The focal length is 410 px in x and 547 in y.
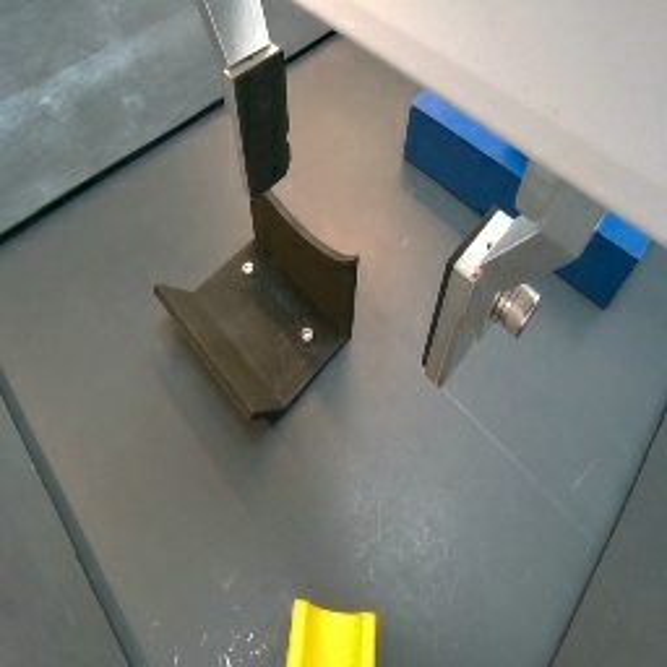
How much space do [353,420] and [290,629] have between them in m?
0.115

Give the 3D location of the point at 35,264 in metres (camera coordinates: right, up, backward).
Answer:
(-0.270, 0.048, -0.373)

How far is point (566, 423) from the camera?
1.025 feet

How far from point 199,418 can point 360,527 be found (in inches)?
5.31

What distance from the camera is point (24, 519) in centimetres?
25.4

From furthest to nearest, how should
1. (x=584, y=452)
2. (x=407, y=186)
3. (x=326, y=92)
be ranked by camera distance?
(x=326, y=92) → (x=407, y=186) → (x=584, y=452)

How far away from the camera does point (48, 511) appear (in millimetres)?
266

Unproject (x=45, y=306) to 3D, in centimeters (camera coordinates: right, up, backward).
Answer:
(-24.6, 1.8, -35.3)

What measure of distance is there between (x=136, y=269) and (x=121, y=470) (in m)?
0.146

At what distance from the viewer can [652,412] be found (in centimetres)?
31.7

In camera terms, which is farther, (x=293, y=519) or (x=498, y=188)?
(x=498, y=188)

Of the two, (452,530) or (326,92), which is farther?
(326,92)

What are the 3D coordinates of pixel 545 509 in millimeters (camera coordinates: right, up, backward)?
(155, -93, -284)

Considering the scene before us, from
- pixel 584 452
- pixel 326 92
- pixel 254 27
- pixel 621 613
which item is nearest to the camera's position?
pixel 254 27

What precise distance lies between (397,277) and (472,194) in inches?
4.31

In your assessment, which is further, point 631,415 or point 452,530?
point 631,415

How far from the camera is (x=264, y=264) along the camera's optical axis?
1.210 feet

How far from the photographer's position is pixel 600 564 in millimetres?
261

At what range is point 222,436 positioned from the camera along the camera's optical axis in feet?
0.997

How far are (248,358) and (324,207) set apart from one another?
0.153m

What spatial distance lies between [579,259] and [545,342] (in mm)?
67

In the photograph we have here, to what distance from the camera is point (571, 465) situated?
298mm

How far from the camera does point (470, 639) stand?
0.248m
